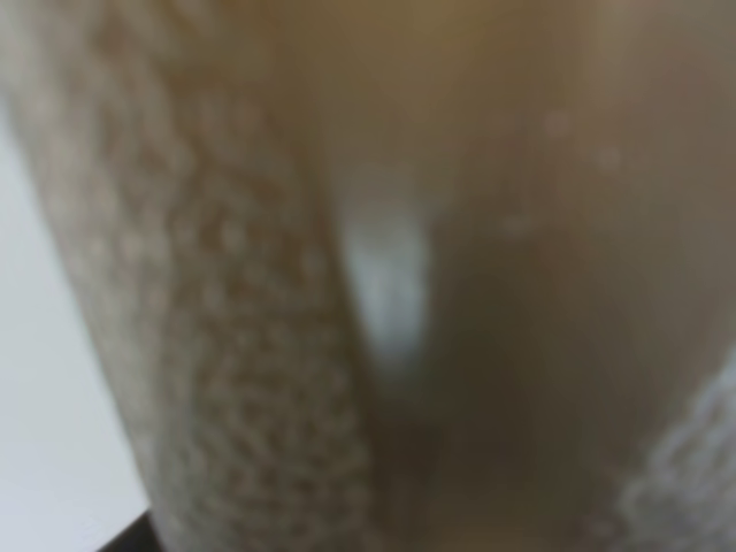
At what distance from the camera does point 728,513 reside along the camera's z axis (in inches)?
3.61

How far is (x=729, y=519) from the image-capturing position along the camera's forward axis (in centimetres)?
9.2

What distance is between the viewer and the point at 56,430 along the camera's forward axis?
0.201 meters

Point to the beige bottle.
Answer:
[401,288]

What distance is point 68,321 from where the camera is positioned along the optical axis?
195 mm
